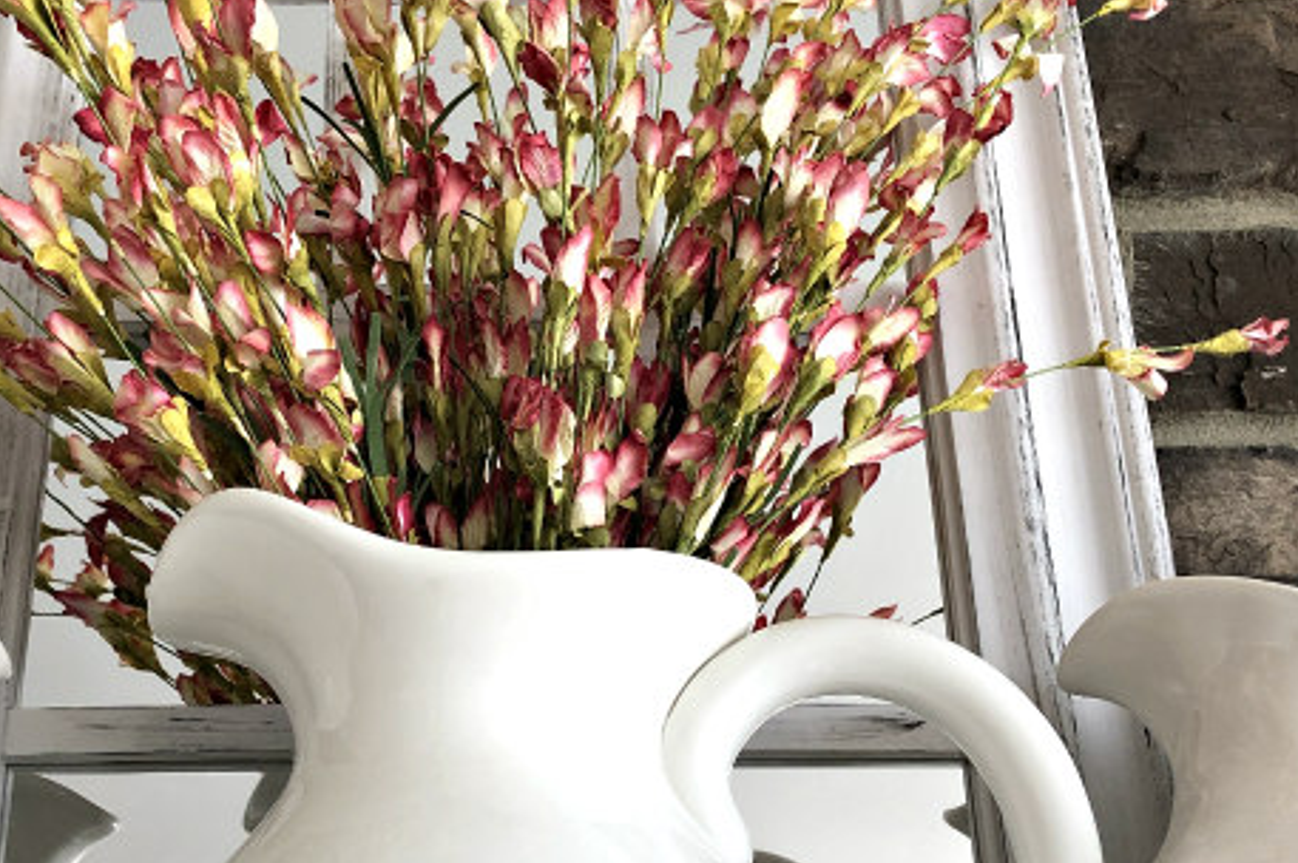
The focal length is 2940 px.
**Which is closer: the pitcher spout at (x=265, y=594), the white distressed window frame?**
the pitcher spout

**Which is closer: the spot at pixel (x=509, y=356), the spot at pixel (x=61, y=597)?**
the spot at pixel (x=509, y=356)

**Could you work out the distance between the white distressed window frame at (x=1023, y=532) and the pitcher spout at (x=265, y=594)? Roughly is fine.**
0.28 meters

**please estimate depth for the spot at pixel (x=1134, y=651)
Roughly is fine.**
0.78 meters

